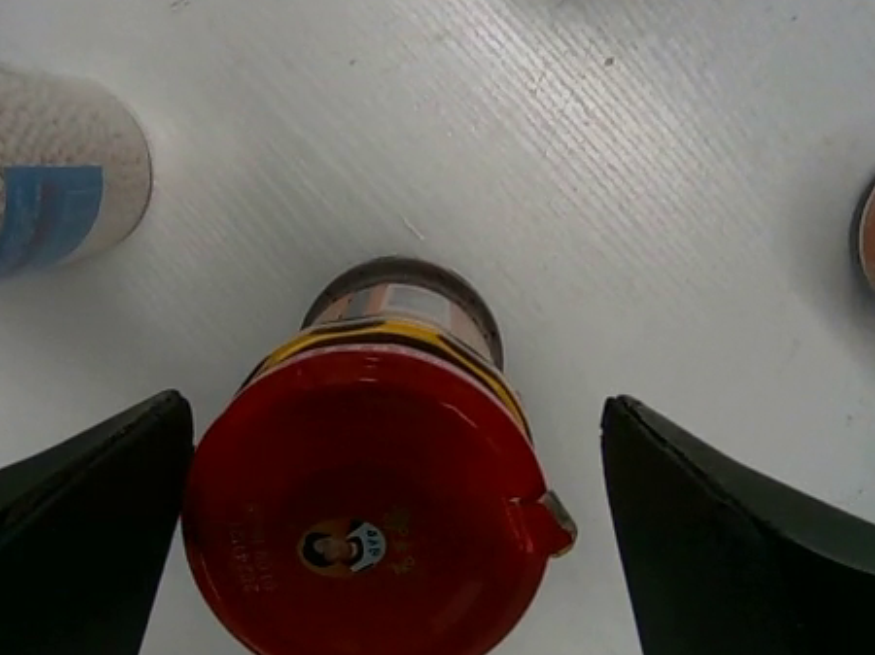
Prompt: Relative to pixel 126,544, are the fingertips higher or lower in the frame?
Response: Higher.

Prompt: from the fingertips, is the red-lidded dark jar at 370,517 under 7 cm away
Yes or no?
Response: Yes.

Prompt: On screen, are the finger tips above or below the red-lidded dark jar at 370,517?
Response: Above.

